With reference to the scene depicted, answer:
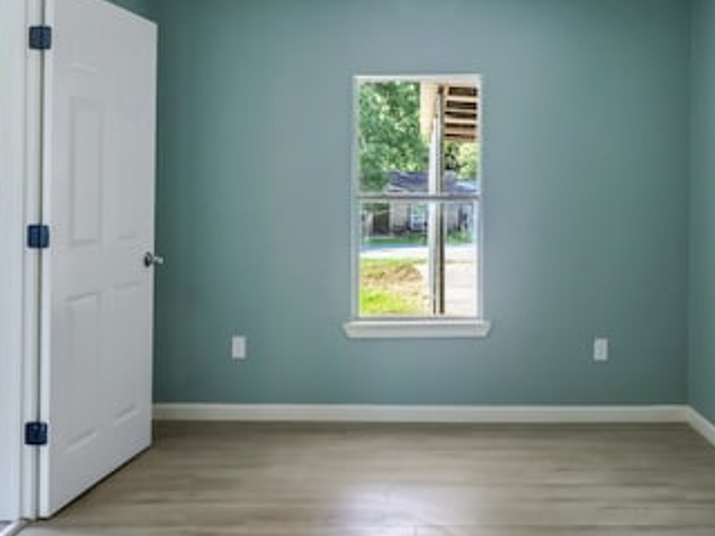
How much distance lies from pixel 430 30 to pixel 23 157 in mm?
2123

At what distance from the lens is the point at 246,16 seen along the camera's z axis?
13.3 feet

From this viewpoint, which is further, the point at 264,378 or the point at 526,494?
the point at 264,378

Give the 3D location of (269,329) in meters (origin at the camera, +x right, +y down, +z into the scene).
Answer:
(-0.47, 0.33, 4.21)

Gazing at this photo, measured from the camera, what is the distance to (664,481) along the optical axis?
10.4 ft

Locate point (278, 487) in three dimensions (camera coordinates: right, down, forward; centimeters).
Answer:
(-32, 93, 328)

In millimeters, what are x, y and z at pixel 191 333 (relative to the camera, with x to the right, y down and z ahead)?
(-900, 354, 4262)

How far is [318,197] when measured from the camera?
4116 mm

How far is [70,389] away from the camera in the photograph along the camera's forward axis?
317 cm

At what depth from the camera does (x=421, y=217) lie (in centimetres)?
414

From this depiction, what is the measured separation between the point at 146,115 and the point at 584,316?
251 centimetres

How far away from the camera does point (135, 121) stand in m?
3.53

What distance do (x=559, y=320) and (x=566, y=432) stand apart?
599 millimetres

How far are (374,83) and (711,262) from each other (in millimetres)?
2074

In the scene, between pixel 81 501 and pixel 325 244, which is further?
pixel 325 244

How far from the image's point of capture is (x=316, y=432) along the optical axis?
4003 mm

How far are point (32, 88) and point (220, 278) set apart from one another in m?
1.55

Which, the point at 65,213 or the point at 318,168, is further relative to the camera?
the point at 318,168

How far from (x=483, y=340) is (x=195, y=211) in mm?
1756

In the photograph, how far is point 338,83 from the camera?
4043 millimetres

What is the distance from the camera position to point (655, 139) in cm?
385
